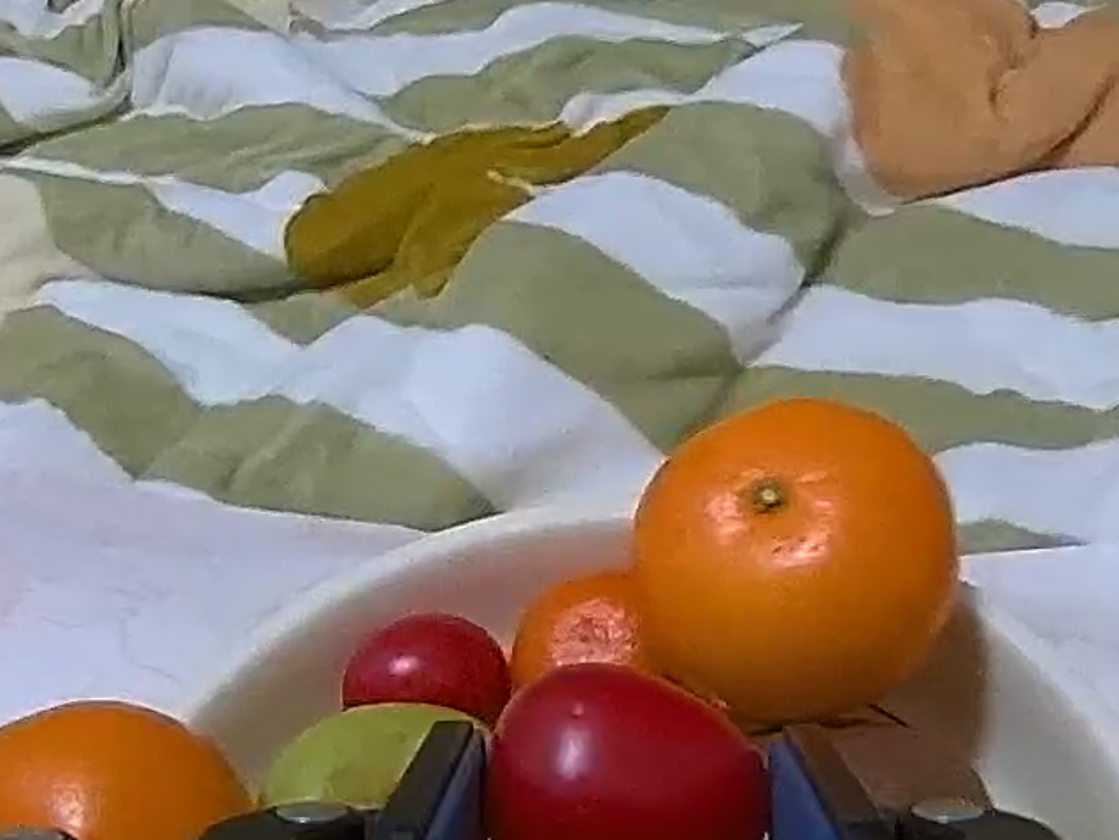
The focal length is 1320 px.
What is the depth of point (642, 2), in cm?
86.9
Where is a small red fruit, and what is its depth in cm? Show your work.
Location: (428, 660)
Edge pixels: (352, 655), (509, 673)
Apparent span = √((509 - 352)² + (673 - 655)²) = 158 px
Physical span ≈ 3.2 cm
Depth = focal length × physical span / apparent span = 1320 × 3.2 / 158 = 26.7 cm
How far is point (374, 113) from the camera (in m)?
0.797
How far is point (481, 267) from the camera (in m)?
0.611
